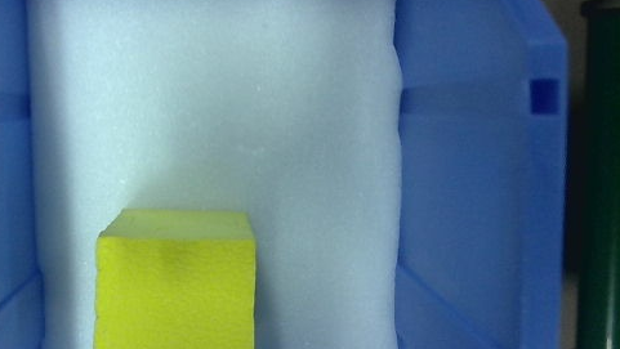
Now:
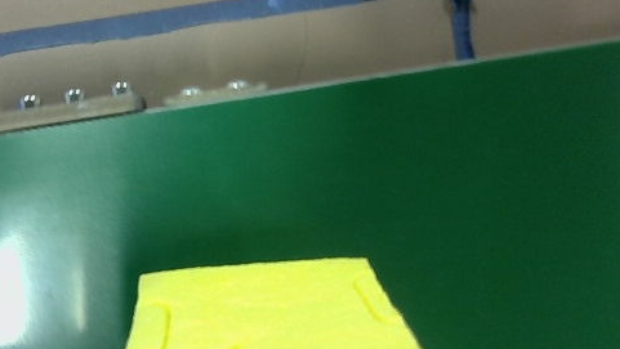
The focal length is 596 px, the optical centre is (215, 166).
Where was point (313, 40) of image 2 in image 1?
out of view
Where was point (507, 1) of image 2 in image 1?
out of view
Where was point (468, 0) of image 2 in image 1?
out of view
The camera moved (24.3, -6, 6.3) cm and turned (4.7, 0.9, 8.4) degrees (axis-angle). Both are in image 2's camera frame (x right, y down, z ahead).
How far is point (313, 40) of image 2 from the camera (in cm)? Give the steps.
Same point in image 1: out of view, so can't triangulate
Depth by eye ≈ 24.8 cm
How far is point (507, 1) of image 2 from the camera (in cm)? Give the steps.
Same point in image 1: out of view, so can't triangulate
Depth by eye ≈ 24.9 cm
